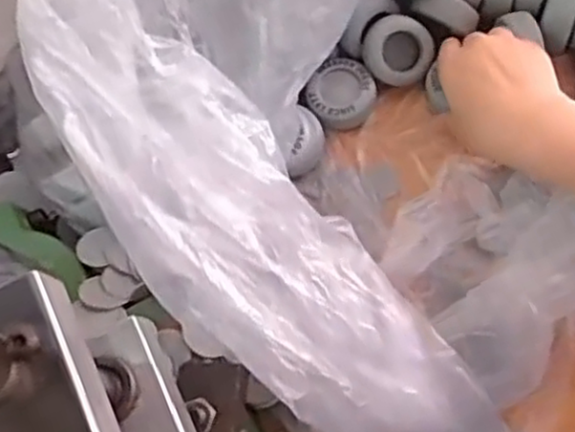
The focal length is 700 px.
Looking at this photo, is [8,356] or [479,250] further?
[479,250]

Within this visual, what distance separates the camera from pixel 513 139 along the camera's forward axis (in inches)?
15.34

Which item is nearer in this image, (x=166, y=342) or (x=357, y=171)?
(x=166, y=342)

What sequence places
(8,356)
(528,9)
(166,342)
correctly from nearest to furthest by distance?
(8,356)
(166,342)
(528,9)

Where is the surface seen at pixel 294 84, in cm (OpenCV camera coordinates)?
(0.5, -7.8, 41.7)

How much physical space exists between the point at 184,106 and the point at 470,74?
0.17 metres

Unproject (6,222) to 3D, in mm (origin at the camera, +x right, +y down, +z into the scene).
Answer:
(-166, 1, 474)

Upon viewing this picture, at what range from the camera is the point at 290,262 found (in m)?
0.37

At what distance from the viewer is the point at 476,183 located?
0.47 m

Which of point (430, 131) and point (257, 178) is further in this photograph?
point (430, 131)

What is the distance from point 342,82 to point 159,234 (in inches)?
7.94

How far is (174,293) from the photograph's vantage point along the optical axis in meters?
0.38

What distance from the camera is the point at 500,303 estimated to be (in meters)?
0.40

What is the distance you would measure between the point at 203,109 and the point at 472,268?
0.659 feet

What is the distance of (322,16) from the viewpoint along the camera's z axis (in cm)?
40.8

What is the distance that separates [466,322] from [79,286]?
0.23 metres

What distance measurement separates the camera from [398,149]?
0.51 meters

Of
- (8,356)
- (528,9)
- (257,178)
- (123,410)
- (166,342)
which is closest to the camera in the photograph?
(8,356)

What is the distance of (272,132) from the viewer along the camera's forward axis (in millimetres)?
420

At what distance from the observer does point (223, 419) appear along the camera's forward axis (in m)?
0.38

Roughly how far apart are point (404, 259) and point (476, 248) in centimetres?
5.1

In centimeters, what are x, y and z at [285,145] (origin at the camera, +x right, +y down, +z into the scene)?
(0.0, -4.2, 42.4)

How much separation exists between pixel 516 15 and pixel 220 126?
0.767 feet
